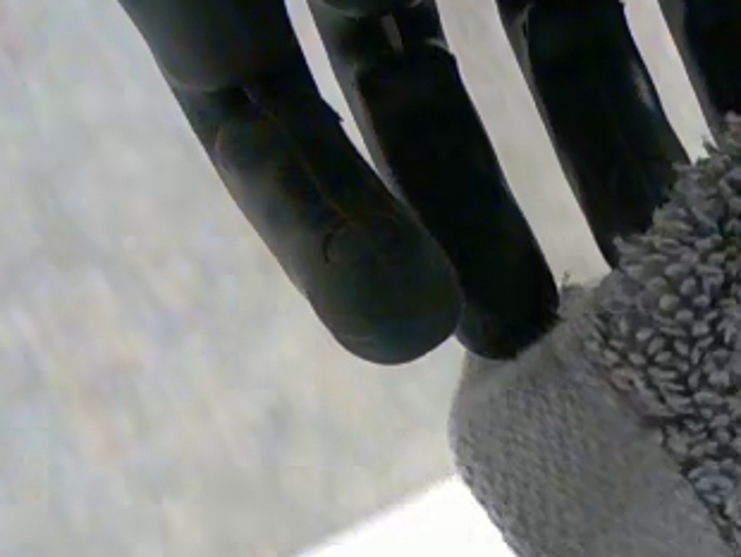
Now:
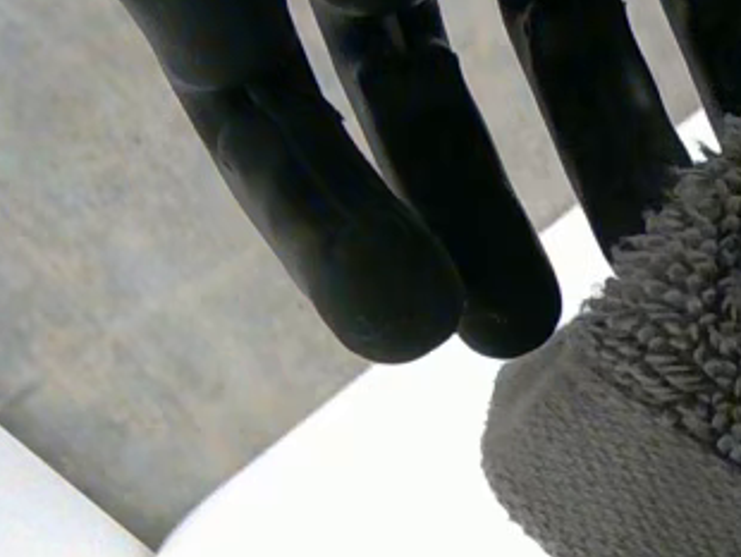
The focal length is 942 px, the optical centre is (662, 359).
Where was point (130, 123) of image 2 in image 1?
out of view
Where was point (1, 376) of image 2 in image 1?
out of view
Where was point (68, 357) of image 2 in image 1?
out of view
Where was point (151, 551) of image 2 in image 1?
out of view
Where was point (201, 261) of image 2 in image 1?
out of view
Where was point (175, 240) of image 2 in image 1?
out of view
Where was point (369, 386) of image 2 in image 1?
out of view
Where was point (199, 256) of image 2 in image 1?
out of view
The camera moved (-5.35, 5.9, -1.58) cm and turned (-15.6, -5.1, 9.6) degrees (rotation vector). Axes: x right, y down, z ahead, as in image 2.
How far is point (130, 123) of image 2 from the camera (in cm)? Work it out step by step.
In image 1: out of view, so can't triangulate
Depth by eye ≈ 61.5 cm
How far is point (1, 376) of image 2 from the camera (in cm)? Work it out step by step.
In image 1: out of view, so can't triangulate
Depth by eye ≈ 63.5 cm
